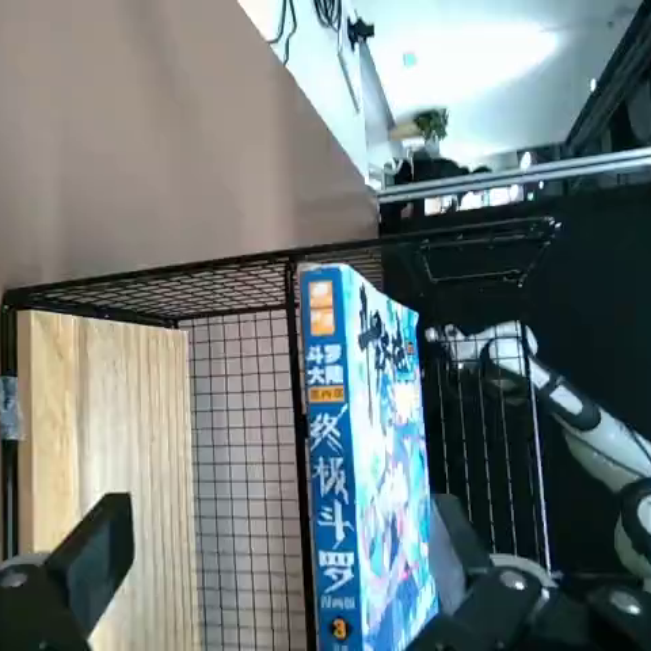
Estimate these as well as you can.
Depth to the book located at (375, 593), please. approximately 20.7cm
Compared with the jaws, is the book located at (375, 593) on the left or the right? right
